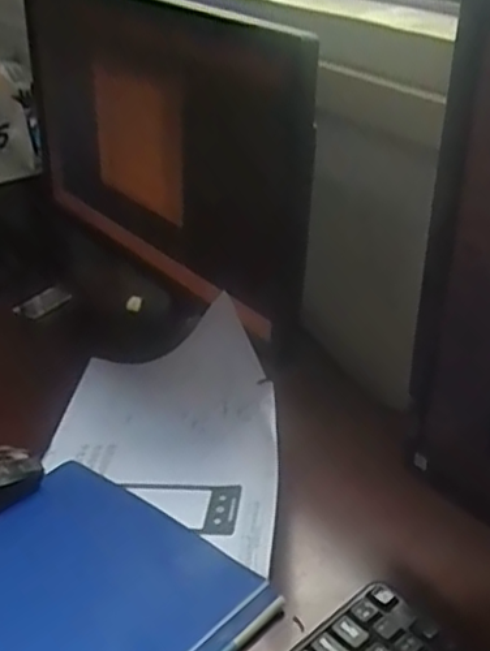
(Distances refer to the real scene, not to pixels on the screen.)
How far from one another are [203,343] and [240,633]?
30.8 cm

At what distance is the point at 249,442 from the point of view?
66.0 centimetres

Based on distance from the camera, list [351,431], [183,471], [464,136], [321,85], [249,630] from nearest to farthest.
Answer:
[464,136]
[249,630]
[321,85]
[183,471]
[351,431]

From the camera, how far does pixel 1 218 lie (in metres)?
1.130

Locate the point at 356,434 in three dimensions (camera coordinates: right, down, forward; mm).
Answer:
(105, 103, 734)

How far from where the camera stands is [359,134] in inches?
24.54

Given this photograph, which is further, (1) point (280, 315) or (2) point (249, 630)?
(1) point (280, 315)

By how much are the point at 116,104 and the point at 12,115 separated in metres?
0.312

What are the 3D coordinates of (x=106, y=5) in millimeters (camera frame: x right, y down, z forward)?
(-124, -286, 742)

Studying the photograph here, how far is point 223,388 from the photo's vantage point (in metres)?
0.712

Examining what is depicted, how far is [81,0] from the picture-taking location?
0.764 metres

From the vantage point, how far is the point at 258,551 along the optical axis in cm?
56.0

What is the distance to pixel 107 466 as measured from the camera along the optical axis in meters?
0.662

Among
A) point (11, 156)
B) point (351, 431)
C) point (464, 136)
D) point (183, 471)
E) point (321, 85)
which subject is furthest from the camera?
point (11, 156)

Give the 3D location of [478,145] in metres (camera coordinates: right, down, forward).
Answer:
(0.127, -0.097, 0.436)

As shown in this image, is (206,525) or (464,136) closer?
(464,136)

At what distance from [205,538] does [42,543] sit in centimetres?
12.9

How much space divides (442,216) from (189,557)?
11.90 inches

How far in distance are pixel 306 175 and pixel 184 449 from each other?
0.249m

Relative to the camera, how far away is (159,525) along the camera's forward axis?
1.973 feet

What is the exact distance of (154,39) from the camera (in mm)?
713

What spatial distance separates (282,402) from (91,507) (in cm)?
19.3

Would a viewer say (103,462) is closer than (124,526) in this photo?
No
